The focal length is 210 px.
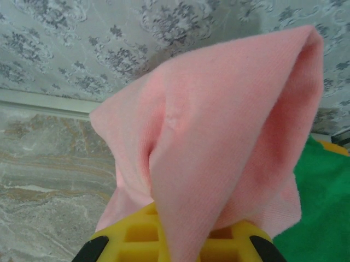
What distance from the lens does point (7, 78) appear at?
12.49 inches

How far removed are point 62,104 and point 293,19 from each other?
32.4 cm

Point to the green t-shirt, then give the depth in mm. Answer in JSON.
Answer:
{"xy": [322, 202], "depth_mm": 246}

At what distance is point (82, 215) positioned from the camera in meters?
0.280

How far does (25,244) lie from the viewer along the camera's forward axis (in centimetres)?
26.4

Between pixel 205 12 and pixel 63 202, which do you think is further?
pixel 63 202

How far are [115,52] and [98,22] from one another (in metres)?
0.041

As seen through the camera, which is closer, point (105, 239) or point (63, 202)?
point (105, 239)

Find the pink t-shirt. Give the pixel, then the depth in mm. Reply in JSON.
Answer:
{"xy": [219, 136], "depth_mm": 65}

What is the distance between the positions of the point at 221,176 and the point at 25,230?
0.312 metres

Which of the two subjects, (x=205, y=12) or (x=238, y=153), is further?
(x=205, y=12)

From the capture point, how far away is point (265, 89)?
0.063m

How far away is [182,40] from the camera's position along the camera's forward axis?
0.209m

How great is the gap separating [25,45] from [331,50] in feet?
1.056

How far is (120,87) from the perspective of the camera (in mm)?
304

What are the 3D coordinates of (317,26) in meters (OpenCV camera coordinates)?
(0.119, -0.088, 0.177)

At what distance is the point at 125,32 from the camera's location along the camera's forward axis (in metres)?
0.207

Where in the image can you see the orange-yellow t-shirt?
[335,146]

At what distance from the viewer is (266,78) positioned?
0.063 m

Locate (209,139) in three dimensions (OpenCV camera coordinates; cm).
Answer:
(1.0, 0.3, 6.6)
